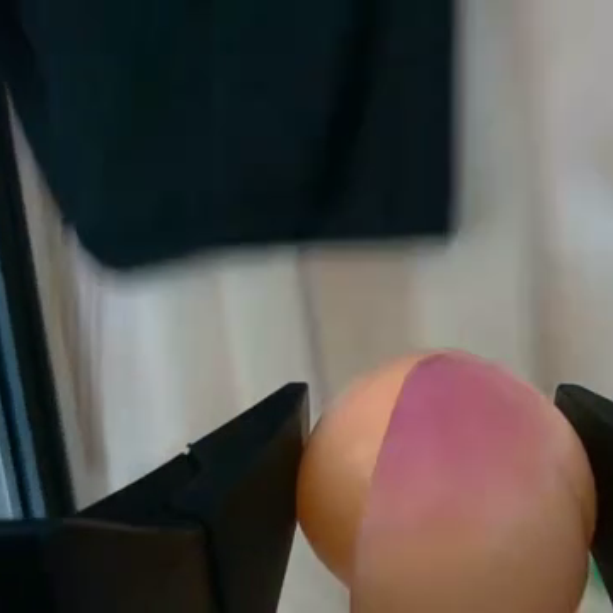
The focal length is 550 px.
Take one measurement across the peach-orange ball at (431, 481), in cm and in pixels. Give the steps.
Physical size ≈ 4.7 cm
Endpoints: (298, 481), (593, 481)
Apparent size = 593 − 298 = 295 px
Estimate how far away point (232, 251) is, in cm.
30.2
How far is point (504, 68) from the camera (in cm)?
25.8
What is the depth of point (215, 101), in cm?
28.1
